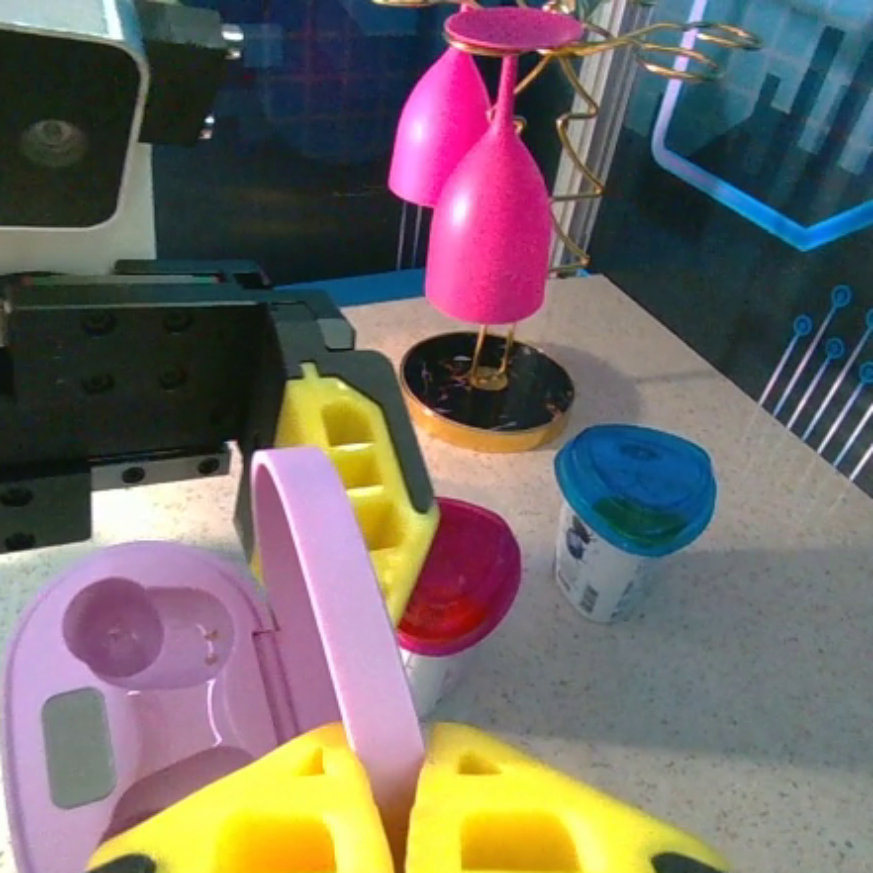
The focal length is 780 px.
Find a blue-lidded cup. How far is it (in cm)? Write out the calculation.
Location: (638, 485)
Endpoints: (635, 426), (635, 602)
Size in pixels = 602 − 426 = 176 px
Physical size ≈ 11.2 cm
Depth = focal length × physical size / size in pixels = 780 × 11.2 / 176 = 49.6 cm
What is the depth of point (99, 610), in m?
0.12
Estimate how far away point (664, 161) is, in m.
0.78
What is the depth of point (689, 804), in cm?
42.5
